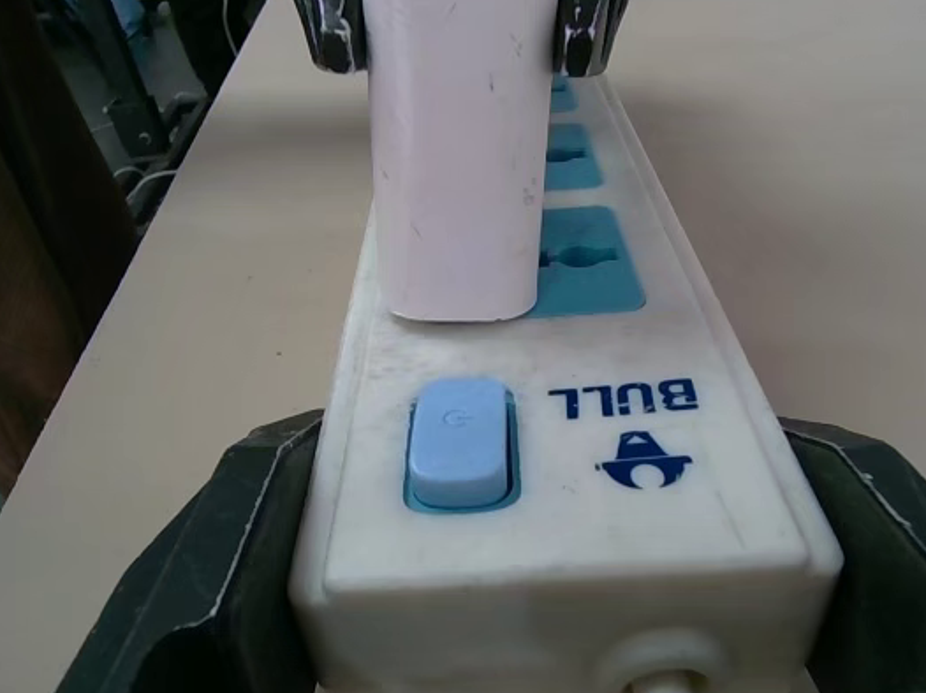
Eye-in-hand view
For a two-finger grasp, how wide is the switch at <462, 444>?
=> I'd put it at 1.1 centimetres.
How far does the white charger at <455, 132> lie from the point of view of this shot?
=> Estimated at 8.6 centimetres.
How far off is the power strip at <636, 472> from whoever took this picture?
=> I'd say 7.7 centimetres.
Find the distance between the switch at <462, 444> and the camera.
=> I'd estimate 7.7 centimetres.
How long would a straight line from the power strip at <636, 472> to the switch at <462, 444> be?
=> I'd say 1.9 centimetres.
